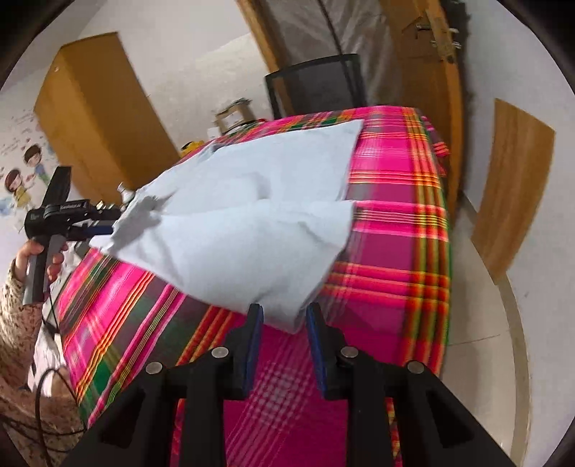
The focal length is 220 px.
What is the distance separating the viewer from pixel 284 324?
13.5cm

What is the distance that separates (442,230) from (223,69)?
59.37 inches

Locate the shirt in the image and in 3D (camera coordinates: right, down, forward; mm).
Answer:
(251, 230), at (-32, -21, 206)

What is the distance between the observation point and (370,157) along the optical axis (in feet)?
0.81

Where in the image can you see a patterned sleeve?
[18, 316]

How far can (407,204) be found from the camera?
174mm

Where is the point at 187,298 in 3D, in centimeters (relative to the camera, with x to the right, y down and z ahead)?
(-8.8, 4.1, 18.2)

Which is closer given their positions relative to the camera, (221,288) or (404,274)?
(404,274)

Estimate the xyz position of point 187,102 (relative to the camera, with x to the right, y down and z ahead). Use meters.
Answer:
(-0.692, -1.058, 1.184)

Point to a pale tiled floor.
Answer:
(478,323)

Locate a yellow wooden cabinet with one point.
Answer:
(96, 107)

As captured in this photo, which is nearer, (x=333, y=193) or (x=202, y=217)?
(x=333, y=193)

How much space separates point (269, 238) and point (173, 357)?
12.9 cm

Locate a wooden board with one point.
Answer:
(514,187)

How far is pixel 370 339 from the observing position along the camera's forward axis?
4.44 inches

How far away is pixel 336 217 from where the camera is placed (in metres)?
0.19

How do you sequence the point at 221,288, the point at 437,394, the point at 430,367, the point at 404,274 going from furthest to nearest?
1. the point at 221,288
2. the point at 404,274
3. the point at 430,367
4. the point at 437,394

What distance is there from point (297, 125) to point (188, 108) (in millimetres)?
1292

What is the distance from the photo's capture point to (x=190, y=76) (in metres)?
1.03

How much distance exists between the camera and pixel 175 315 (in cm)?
17.3

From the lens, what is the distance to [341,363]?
7.4 cm

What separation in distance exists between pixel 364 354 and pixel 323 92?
0.90 meters
